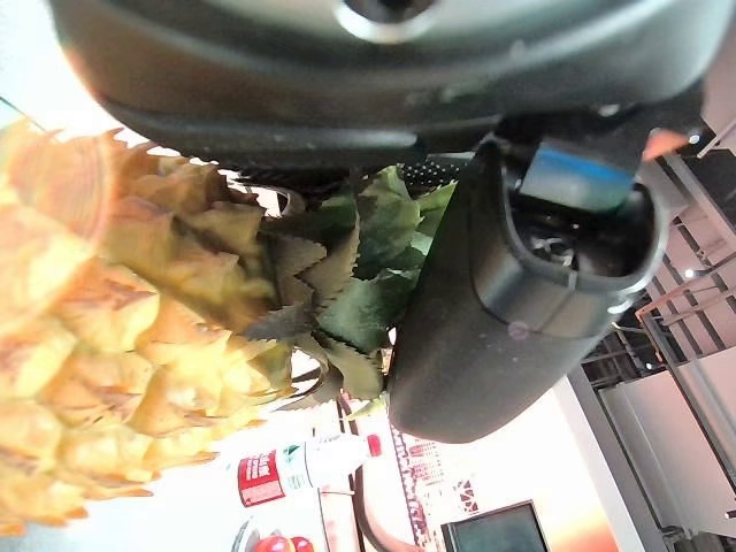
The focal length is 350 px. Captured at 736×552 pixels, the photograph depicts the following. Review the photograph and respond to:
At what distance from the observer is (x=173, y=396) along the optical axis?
0.089m

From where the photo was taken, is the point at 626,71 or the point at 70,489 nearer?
the point at 626,71

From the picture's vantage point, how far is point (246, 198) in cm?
9.6

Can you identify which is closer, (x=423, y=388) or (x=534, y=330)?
(x=534, y=330)

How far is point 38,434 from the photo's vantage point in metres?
0.076

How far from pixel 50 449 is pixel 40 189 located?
59 mm

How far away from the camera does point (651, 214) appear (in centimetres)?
5.7

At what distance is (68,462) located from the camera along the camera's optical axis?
3.21 inches

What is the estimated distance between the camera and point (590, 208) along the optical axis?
57 mm

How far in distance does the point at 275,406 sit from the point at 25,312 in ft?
0.223

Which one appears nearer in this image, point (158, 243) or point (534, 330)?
point (534, 330)

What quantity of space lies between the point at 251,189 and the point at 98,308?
0.153 feet

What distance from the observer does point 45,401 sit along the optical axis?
0.076 metres

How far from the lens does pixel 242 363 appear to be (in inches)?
3.69

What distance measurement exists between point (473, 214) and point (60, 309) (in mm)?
88

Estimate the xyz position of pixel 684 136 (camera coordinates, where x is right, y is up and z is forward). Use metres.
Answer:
(0.046, 0.024, 0.054)

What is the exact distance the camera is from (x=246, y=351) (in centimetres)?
9.3

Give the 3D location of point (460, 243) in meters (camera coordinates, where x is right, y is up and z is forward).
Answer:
(0.014, 0.009, 0.065)

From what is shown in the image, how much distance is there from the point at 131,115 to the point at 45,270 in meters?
0.046

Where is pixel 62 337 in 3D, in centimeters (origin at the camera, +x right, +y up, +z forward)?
(-6.9, -1.0, 7.5)
